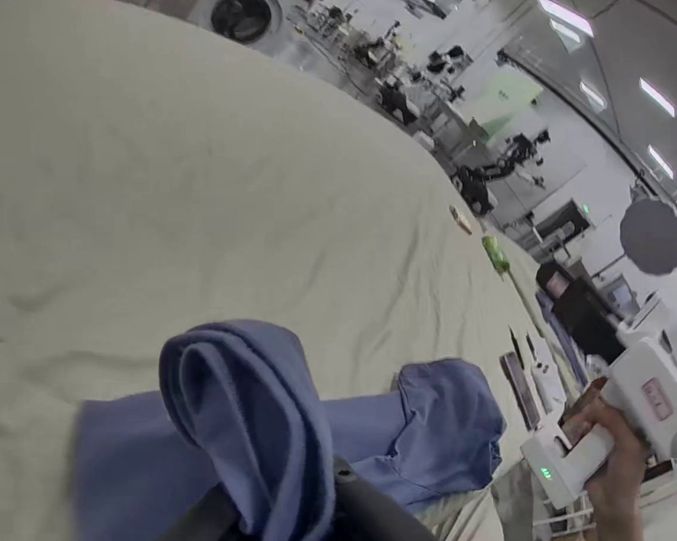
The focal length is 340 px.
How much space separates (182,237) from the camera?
0.963ft

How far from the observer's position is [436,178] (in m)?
1.15

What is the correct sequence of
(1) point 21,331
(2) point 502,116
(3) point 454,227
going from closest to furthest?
(1) point 21,331, (3) point 454,227, (2) point 502,116

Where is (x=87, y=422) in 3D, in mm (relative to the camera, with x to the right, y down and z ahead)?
(-156, 92, 153)

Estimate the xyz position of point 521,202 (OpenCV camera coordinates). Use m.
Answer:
(2.810, -1.091, 4.651)

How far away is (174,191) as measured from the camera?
12.57 inches

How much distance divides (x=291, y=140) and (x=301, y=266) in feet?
0.98

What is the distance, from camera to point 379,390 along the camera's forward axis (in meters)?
0.34

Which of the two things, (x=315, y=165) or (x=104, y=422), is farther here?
(x=315, y=165)

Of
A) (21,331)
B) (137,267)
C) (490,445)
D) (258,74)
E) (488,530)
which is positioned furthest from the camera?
(258,74)

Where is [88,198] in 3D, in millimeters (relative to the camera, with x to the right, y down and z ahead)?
(-223, -73, 244)

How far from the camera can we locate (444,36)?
5.69 metres

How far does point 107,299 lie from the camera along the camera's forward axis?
0.21m

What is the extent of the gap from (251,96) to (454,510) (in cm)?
75.0

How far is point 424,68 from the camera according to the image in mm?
4460

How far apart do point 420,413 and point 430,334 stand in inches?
6.83

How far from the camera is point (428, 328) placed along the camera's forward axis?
1.600ft

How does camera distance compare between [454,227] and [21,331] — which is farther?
[454,227]

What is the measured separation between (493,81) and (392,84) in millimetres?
1881

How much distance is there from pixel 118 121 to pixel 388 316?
1.389 ft

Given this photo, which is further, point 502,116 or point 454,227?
point 502,116

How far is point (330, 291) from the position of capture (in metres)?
0.39

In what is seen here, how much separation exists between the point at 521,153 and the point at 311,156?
4428 mm
